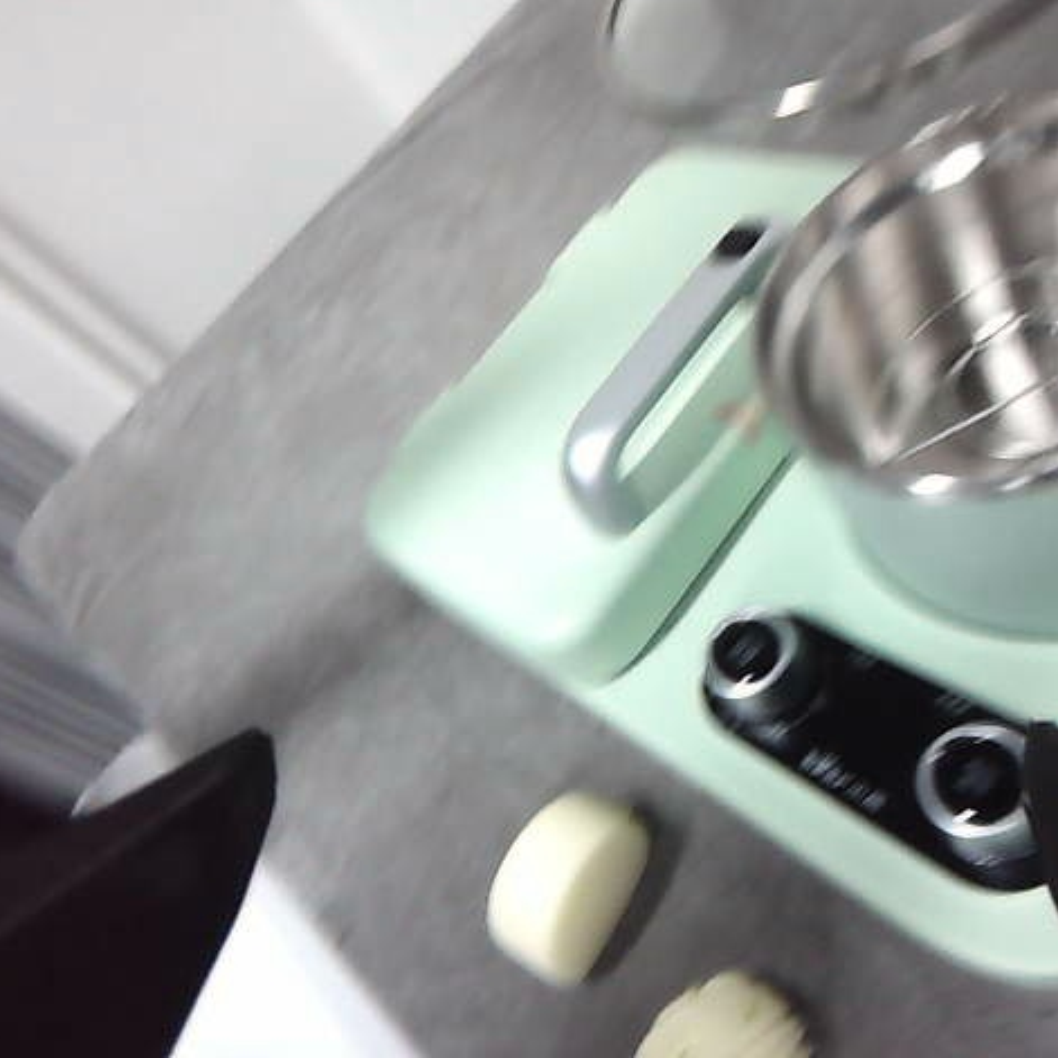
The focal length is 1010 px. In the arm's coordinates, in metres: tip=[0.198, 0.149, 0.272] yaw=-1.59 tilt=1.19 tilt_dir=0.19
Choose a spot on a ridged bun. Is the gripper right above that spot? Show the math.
Ridged bun: at (731, 1027)
Going straight down, the gripper lands: below the image
Error right in the image ≈ -0.085 m
Error up in the image ≈ 0.041 m
Image right, in the arm's axes = (cos(yaw), sin(yaw)) = (cos(-1.59), sin(-1.59)) = (-0.019, -1.000)
Image up, in the arm's axes = (-sin(yaw), cos(yaw)) = (1.000, -0.019)
Move = error right * image right + error up * image up = -0.085 * (-0.019, -1.000) + 0.041 * (1.000, -0.019) = (0.043, 0.084) m
Goal = tip + move = (0.198, 0.149) + (0.043, 0.084) = (0.241, 0.233) m
Distance to move = sqrt(0.043^2 + 0.084^2) = 0.094 m
Lined up (within 0.02 m)? 0.094 >= 0.02, so no
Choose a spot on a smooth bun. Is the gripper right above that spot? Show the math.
Smooth bun: at (564, 886)
Going straight down, the gripper lands: below the image
Error right in the image ≈ -0.138 m
Error up in the image ≈ 0.090 m
Image right, in the arm's axes = (cos(yaw), sin(yaw)) = (cos(-1.59), sin(-1.59)) = (-0.019, -1.000)
Image up, in the arm's axes = (-sin(yaw), cos(yaw)) = (1.000, -0.019)
Move = error right * image right + error up * image up = -0.138 * (-0.019, -1.000) + 0.090 * (1.000, -0.019) = (0.093, 0.136) m
Goal = tip + move = (0.198, 0.149) + (0.093, 0.136) = (0.291, 0.285) m
Distance to move = sqrt(0.093^2 + 0.136^2) = 0.165 m
Lined up (within 0.02 m)? 0.165 >= 0.02, so no
